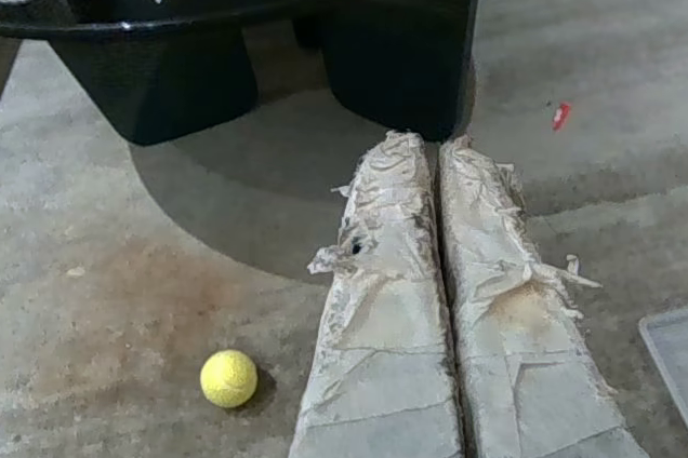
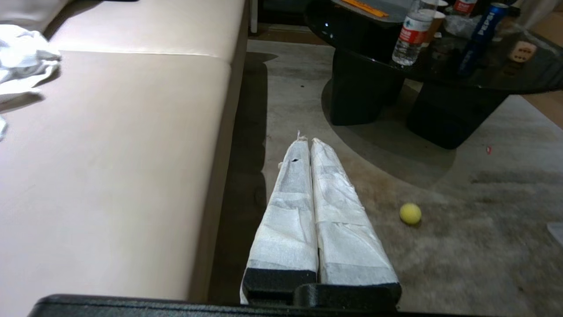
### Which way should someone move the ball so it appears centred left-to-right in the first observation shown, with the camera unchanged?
right

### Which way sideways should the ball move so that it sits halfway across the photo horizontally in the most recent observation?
left

